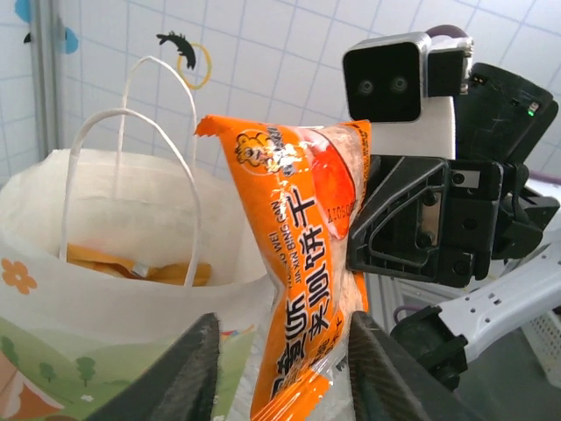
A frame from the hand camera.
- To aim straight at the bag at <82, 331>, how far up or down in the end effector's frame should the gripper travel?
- down by 0.099 meters
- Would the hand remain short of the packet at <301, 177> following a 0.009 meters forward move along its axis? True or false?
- true
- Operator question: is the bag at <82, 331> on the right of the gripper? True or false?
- false
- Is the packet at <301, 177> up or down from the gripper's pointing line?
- up
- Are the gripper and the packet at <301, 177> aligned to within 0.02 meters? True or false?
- false
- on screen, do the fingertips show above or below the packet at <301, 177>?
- below
